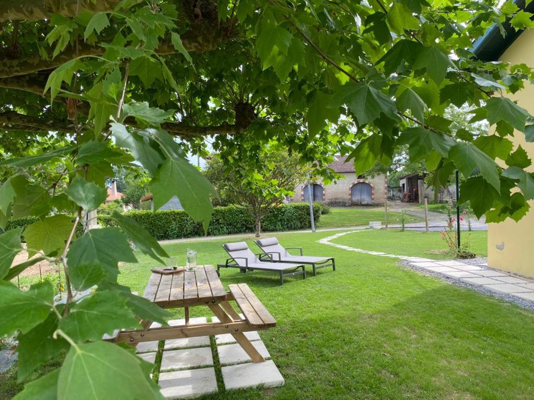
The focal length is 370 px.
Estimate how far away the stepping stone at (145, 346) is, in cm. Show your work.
Edge pixels: (135, 348), (158, 346)
Real size: about 28.0 cm
Size in the image = sqrt((158 - 135)^2 + (348 - 346)^2) = 23 px
Depth = focal length * real size / size in the image = 370 * 28.0 / 23 = 450.4 cm
